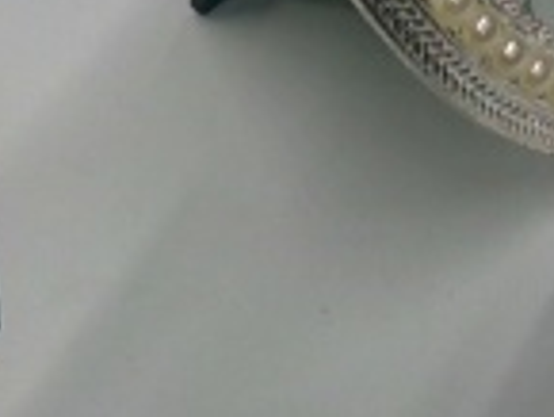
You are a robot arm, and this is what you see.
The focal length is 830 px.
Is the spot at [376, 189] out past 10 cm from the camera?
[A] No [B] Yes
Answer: B
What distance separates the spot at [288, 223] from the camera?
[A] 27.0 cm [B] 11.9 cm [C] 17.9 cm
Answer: C
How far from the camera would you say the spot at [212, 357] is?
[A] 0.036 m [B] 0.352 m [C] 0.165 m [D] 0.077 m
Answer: C
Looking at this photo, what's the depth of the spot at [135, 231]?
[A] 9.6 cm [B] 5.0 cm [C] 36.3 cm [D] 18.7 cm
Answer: D
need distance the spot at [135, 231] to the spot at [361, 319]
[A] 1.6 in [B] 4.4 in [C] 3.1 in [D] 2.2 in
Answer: D
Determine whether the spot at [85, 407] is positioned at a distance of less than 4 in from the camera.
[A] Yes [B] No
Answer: B
